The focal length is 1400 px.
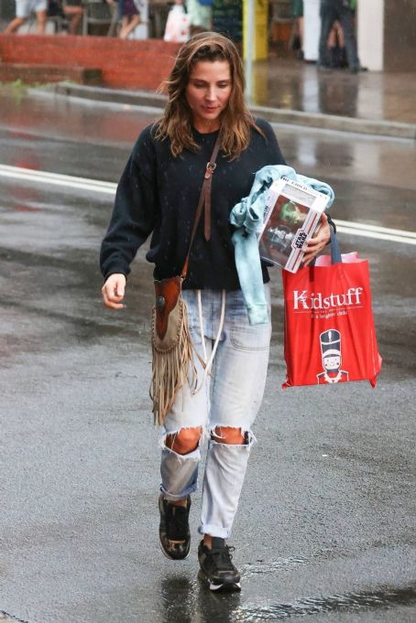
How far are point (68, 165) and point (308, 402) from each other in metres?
8.22

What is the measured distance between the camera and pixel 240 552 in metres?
5.11

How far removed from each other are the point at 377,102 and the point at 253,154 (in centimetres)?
1553

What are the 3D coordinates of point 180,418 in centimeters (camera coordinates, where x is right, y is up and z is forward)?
(-10, -36, 475)

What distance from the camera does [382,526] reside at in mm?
5355

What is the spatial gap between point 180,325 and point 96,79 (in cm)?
1814

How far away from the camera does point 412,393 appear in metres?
7.21

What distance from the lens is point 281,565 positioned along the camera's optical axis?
4965mm

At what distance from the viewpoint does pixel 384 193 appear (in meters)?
13.5

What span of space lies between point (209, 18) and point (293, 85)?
2158mm

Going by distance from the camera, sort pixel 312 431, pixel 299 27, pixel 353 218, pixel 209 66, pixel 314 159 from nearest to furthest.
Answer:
pixel 209 66 → pixel 312 431 → pixel 353 218 → pixel 314 159 → pixel 299 27

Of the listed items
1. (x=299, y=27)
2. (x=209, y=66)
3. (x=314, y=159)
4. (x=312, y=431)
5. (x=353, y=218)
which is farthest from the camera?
(x=299, y=27)

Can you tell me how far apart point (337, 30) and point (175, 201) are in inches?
756

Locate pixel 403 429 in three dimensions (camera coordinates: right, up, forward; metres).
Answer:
(0.93, -0.56, 6.61)

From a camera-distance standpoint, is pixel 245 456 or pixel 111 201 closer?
pixel 245 456

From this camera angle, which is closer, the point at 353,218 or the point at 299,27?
the point at 353,218

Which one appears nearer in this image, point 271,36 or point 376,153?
point 376,153

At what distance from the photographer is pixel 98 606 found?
4.61m

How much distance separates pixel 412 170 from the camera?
15.1 m

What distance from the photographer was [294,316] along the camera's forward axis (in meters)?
4.86

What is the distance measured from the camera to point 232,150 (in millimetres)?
4668

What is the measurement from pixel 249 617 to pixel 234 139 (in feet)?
5.17

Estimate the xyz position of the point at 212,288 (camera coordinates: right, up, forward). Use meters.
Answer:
(0.01, 0.08, 4.74)
